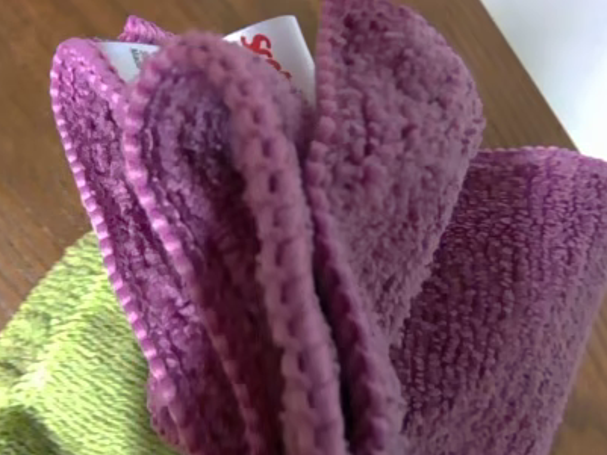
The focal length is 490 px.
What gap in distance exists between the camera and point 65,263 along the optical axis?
0.502 ft

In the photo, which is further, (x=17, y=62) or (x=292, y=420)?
(x=17, y=62)

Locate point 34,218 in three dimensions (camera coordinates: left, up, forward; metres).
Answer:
(0.090, 0.003, 0.156)

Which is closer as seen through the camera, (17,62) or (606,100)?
(17,62)

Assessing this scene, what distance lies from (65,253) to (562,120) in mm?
245

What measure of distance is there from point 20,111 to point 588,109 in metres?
0.257

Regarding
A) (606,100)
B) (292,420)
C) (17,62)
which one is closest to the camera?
(292,420)

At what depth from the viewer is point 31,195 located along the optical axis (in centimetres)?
15.6

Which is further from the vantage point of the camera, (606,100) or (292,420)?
(606,100)

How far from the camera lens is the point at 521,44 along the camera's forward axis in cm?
25.2

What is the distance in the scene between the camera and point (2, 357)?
14.0 cm

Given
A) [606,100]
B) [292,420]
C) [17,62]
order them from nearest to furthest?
[292,420] → [17,62] → [606,100]

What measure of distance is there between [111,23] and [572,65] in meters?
0.213

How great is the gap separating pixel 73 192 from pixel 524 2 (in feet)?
0.726

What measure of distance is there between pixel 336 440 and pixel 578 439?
23.7 centimetres

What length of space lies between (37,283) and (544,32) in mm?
250

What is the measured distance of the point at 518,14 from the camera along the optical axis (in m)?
0.247

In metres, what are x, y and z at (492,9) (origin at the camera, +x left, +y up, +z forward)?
(-0.089, 0.103, 0.245)

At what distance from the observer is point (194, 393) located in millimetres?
70

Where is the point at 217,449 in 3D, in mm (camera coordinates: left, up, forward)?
(12, -30, 65)

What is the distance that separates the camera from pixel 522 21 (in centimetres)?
24.8

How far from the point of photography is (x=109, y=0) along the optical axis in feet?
0.568

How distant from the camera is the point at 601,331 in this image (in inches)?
10.03
